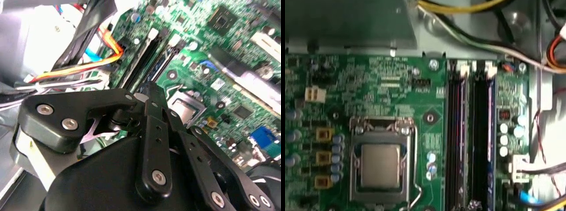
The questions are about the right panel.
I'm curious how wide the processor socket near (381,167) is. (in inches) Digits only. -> 1.2
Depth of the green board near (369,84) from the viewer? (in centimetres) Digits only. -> 21.3
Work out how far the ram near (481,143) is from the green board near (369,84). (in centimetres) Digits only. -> 10.1
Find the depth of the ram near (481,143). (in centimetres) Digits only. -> 20.5
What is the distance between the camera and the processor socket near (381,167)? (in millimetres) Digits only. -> 204
